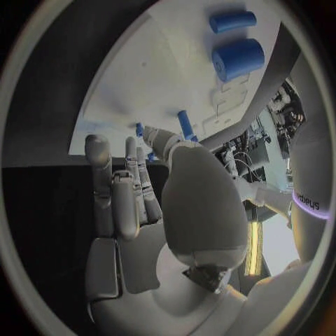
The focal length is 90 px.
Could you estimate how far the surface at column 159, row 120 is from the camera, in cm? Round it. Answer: 16 cm.
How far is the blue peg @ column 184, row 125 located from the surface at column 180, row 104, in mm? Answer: 33 mm.
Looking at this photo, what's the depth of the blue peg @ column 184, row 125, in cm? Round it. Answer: 14 cm.
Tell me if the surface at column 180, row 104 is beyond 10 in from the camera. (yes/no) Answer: No.
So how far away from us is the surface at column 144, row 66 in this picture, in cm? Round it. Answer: 7 cm.
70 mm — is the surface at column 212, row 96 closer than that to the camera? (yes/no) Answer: No.
